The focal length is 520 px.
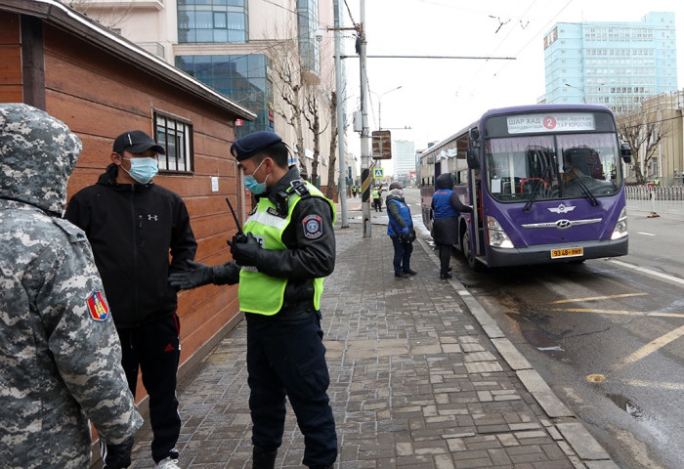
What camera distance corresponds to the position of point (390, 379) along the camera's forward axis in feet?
15.3

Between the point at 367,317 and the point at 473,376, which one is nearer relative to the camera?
the point at 473,376

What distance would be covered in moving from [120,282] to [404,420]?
7.20 ft

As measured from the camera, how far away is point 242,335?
6285mm

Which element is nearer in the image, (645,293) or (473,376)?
(473,376)

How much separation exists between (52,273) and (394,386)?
11.1 feet

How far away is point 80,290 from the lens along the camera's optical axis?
64.2 inches

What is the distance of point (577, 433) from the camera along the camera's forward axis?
3426 mm

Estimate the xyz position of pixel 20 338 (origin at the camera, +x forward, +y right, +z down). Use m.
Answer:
(1.57, -0.96, 0.31)

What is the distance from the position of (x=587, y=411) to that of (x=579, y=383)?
59cm

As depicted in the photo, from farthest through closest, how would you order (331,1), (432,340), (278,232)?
(331,1) > (432,340) > (278,232)

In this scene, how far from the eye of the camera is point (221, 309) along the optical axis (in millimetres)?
6180

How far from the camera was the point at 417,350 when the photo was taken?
17.9 ft

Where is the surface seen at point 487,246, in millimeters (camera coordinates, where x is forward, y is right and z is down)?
(8430, 2336, 197)

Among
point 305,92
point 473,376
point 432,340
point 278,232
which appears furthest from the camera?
point 305,92

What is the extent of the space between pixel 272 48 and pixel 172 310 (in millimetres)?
25231

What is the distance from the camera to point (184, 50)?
1495 inches

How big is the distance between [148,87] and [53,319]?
3290 millimetres

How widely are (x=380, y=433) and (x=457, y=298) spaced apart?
4560mm

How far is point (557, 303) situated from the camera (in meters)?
7.43

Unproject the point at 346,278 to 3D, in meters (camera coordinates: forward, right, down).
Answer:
(10.13, 0.09, 0.86)

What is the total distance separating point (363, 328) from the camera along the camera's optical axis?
6438mm

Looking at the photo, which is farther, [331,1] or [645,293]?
[331,1]
